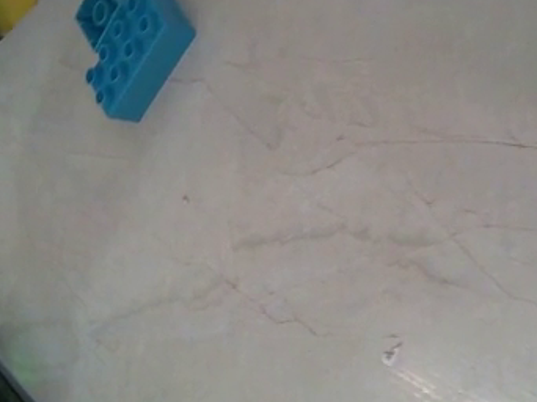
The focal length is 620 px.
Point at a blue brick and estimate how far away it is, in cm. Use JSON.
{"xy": [148, 33], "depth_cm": 29.9}
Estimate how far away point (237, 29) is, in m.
0.293
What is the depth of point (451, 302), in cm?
22.1
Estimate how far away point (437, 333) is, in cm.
22.4
